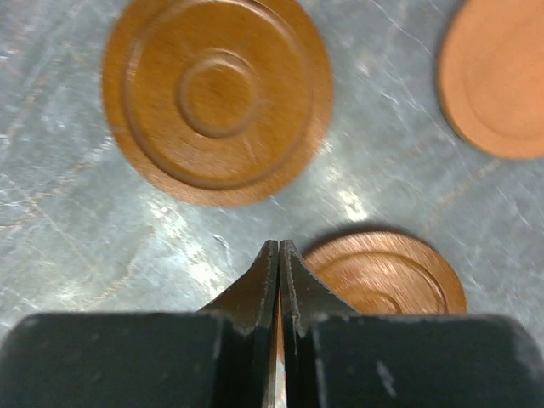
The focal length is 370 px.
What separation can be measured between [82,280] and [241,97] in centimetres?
13.7

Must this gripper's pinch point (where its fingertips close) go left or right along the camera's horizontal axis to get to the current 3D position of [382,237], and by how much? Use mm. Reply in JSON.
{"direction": "right", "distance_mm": 55}

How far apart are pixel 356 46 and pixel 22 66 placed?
0.163m

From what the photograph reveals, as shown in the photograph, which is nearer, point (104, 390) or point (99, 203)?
point (104, 390)

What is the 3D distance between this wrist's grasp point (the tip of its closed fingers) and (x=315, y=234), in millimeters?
56

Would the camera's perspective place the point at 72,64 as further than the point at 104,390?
Yes

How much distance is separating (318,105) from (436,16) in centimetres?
7.1

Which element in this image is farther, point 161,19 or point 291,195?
point 291,195

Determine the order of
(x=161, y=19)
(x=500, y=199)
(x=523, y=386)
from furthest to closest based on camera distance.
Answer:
(x=500, y=199) → (x=161, y=19) → (x=523, y=386)

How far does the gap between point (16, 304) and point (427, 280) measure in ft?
0.766

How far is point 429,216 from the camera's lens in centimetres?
19.8

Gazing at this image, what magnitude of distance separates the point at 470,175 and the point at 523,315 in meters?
0.095

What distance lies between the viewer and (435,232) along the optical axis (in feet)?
0.657

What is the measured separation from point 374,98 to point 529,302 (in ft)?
0.500

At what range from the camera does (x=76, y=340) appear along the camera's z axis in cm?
3.3

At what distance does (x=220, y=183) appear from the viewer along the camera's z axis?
0.186 meters

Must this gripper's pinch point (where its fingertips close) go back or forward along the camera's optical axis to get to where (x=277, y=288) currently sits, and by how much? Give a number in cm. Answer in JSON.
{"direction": "back", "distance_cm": 5.4}

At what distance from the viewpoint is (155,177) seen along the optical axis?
18.5 cm

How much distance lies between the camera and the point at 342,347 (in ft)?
0.105

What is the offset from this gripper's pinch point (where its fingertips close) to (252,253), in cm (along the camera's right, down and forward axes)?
(-1.4, 1.0, 5.5)

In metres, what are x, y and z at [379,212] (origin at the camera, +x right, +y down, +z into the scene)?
(0.059, 0.004, 0.198)

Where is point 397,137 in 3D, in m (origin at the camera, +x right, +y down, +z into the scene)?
(0.065, -0.034, 0.188)

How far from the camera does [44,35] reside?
17.8cm

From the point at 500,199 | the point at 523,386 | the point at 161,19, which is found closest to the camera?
the point at 523,386

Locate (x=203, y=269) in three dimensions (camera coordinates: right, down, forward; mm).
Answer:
(-38, 37, 207)

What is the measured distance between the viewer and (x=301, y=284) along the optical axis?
3.77 inches

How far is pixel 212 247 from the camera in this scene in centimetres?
20.4
